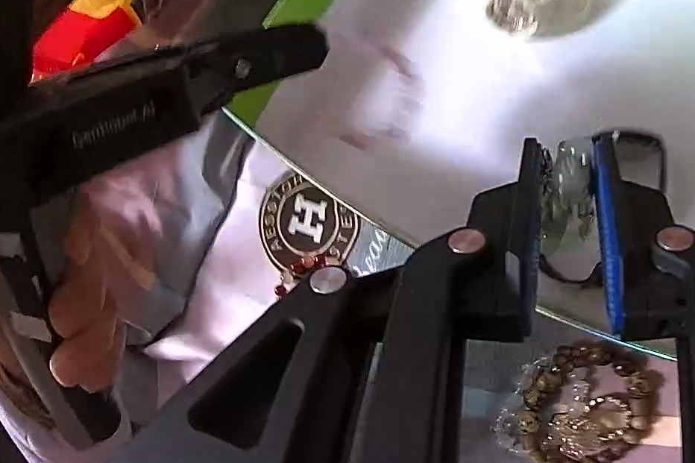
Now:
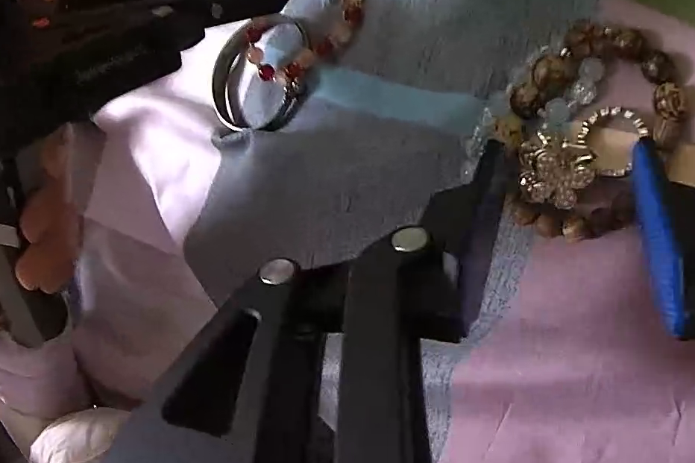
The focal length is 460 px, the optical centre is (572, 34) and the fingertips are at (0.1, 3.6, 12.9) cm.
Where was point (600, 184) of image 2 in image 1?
[597, 443]
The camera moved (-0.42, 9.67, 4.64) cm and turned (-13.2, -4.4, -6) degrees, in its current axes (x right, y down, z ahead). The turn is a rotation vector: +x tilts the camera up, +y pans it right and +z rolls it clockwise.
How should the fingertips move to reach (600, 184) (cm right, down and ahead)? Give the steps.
Same point in image 1: (597, 443)
Lens distortion: too large to triangulate
Estimated depth ≈ 13.1 cm
Right of the camera ≈ 0.8 cm
Down from the camera ≈ 4.5 cm
From the fingertips = (right, down, depth) - fingertips = (0.8, 4.5, 13.1) - (0.1, 3.6, 12.9) = (0.7, 0.9, 0.2) cm
Would the fingertips close on that exact spot? yes
